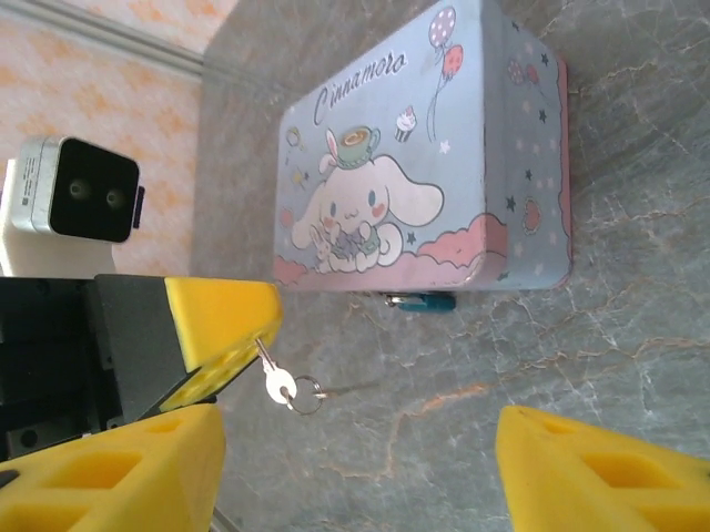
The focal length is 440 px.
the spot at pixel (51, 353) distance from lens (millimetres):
160
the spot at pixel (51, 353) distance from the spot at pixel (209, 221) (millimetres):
515
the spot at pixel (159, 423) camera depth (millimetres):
81
